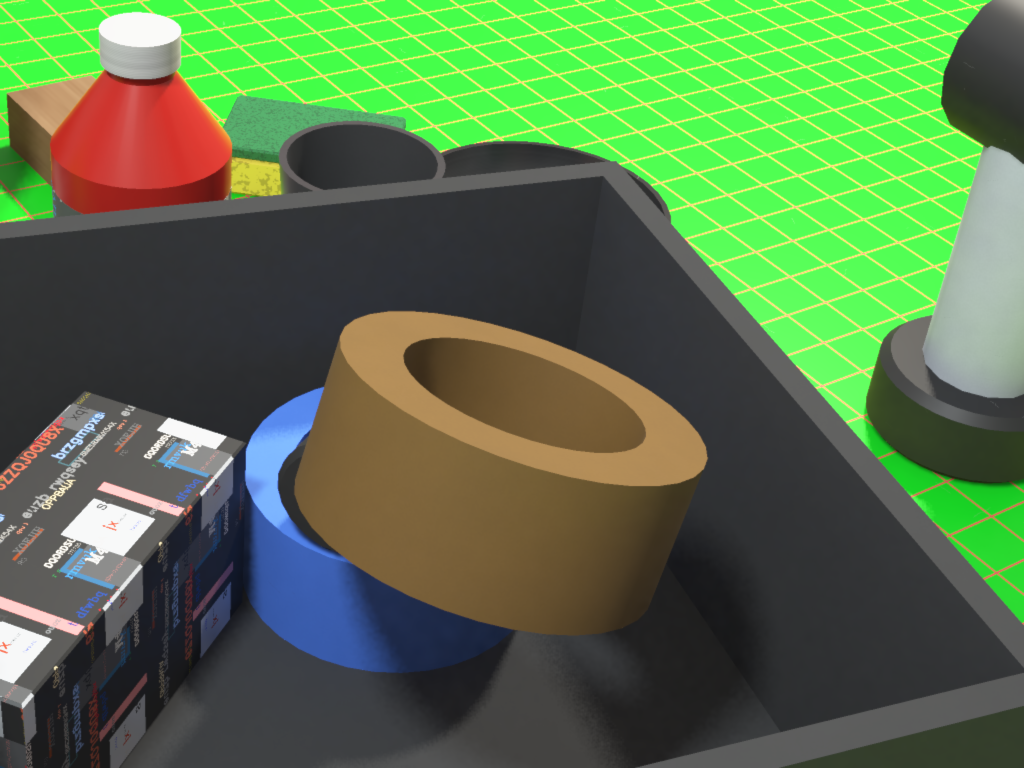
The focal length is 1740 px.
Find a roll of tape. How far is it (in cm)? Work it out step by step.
Position in the image: (490, 487)
Opposite edges: (315, 415), (676, 535)
Size in the image = √((676 - 315)² + (535 - 415)²) = 380 px
True size ≈ 11.0 cm
Distance = focal length · true size / size in the image = 1740 · 11.0 / 380 = 50.4 cm
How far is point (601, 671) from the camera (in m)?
0.621
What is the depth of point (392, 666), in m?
0.608
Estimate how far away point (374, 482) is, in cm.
47.8
